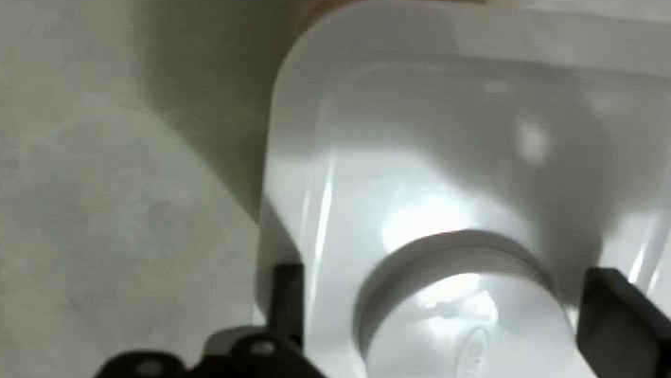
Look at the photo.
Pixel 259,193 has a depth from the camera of 13 in.
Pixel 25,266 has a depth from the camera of 13 in.
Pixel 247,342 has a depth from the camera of 5 in.
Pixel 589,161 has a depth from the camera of 6 in.
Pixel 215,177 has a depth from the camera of 13 in.
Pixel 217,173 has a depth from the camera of 13 in.
